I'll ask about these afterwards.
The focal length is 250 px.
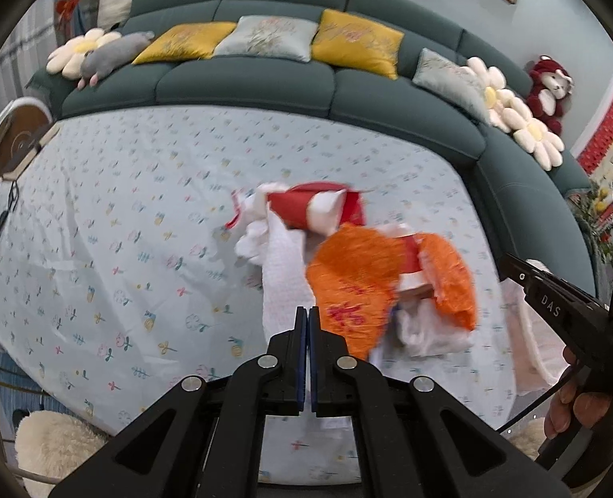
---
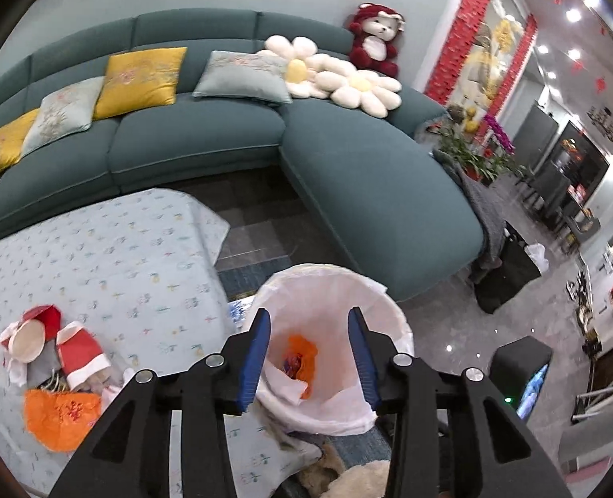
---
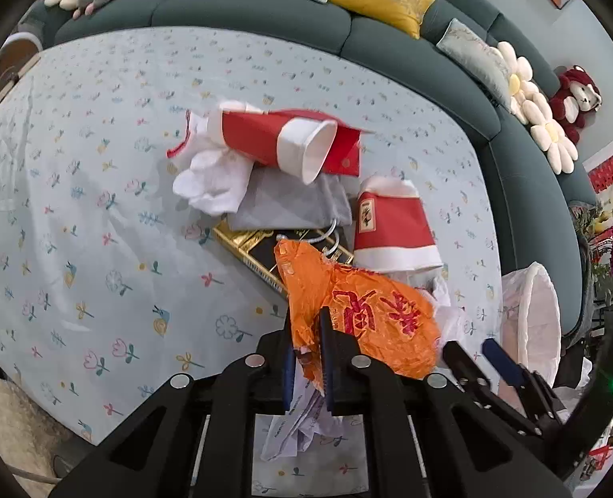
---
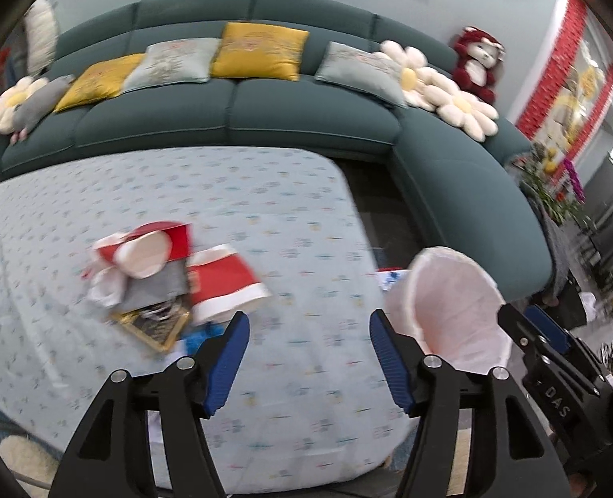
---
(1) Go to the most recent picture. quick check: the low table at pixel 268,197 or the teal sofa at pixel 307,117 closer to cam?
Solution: The low table.
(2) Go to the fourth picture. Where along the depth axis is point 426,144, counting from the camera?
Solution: Around 0.820 m.
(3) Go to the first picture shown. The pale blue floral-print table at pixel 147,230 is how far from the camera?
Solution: 0.266 m or so.
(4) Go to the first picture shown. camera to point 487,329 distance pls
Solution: Close to 0.267 m.
